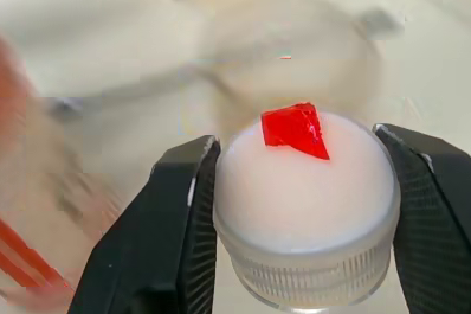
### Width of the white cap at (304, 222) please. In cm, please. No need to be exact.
3 cm wide.

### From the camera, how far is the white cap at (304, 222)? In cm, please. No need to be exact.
Maybe 8 cm.

